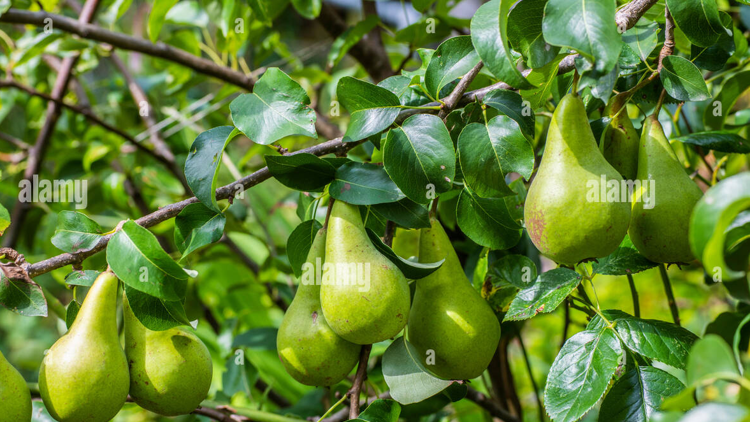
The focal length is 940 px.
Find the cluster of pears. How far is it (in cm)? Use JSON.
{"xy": [67, 372], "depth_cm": 56.5}
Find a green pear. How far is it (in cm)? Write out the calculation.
Pixel: (575, 193)
Opposite edges: (567, 94), (580, 261)
Size in the image = √((580 - 567)² + (261 - 94)²) = 168 px
True size ≈ 9.9 cm
Depth = focal length × true size / size in the image = 940 × 9.9 / 168 = 55.4 cm
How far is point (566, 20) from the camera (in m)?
0.510
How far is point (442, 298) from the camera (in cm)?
60.9
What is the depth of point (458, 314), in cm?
60.1
